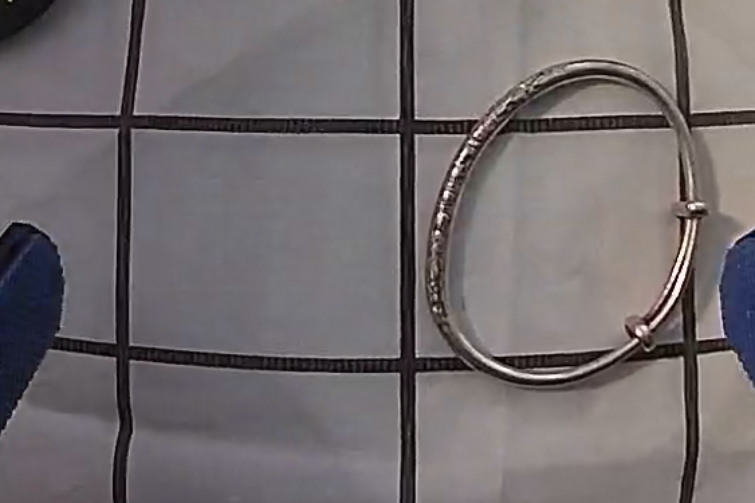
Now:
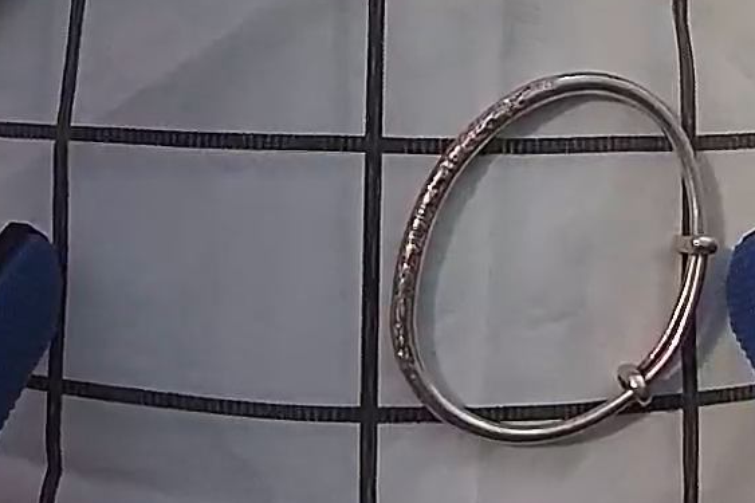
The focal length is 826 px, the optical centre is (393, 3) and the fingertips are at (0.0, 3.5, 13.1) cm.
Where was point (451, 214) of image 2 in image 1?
[476, 185]
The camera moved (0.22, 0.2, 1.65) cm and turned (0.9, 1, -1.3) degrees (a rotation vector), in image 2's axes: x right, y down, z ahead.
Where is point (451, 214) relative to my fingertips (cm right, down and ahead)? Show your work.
Match in image 1: (476, 185)
Lens distortion: small
Without the rotation = (476, 185) rotated by (-0.9, -1, 1.3) degrees = (457, 200)
Disparity in y = 200 - 214 = -14 px
Pixels from centre = 200 - 3 = 197 px
Depth = (focal length * move down - pixels from centre * move ahead) / disparity = (826 * 0.2 - 197 * 1.65) / (-14) = (165.2 - 325.05) / (-14) = -159.85 / (-14) = 11.4 cm
Right of the camera = (x - centre x) * depth / focal length = (451 - 393) * 11.4 / 826 = 0.8 cm
Down from the camera = (y - centre y) * depth / focal length = (214 - 3) * 11.4 / 826 = 2.9 cm
Offset = (right, down, depth) - fingertips = (0.8, 2.9, 11.4) - (0.0, 3.5, 13.1) = (0.8, -0.6, -1.7) cm
If I closed now, would that point be between the fingertips? yes
